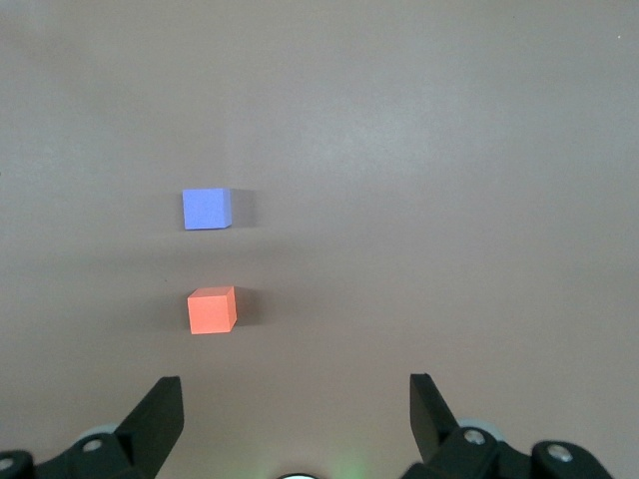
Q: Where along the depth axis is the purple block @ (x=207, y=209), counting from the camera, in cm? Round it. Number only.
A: 58
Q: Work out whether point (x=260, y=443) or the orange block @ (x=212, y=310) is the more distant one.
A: point (x=260, y=443)
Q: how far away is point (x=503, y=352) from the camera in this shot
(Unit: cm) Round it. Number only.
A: 69
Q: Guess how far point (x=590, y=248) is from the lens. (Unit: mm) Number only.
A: 666
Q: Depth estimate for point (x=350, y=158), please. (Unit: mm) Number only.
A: 636
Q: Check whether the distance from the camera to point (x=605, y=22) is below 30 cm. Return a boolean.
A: False
